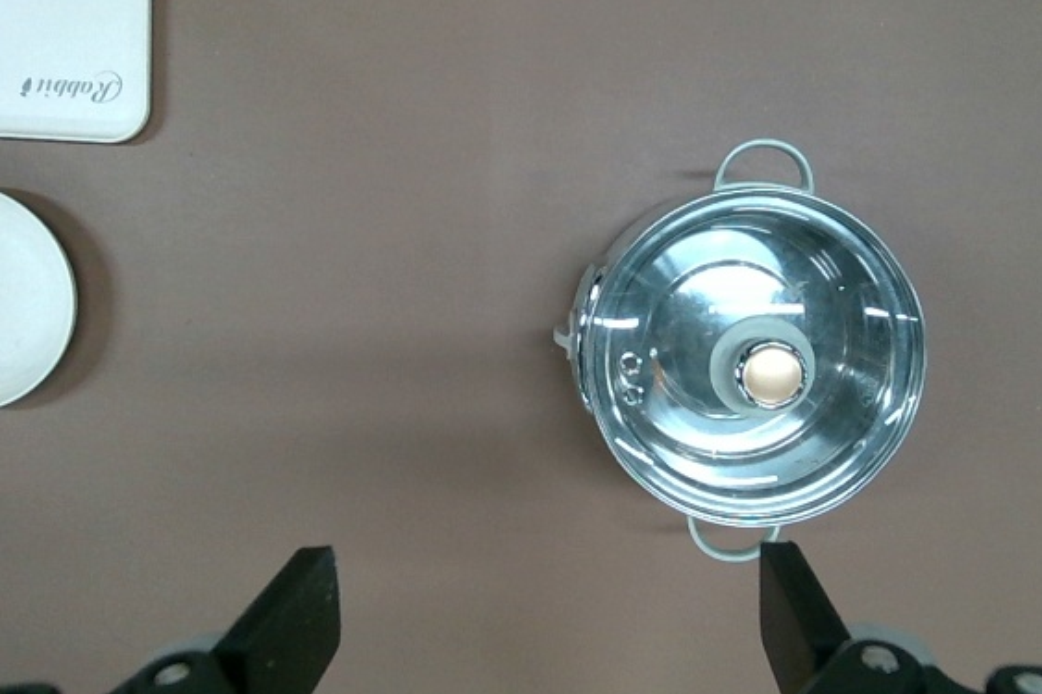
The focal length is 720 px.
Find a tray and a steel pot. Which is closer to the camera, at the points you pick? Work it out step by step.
Tray: pixel (65, 4), depth ≈ 61.0 cm
Steel pot: pixel (757, 378), depth ≈ 45.7 cm
Depths: 45.7 < 61.0
Closer to the camera: steel pot
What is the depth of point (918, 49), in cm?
61.6
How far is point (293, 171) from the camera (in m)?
0.625
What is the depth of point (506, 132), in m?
0.622
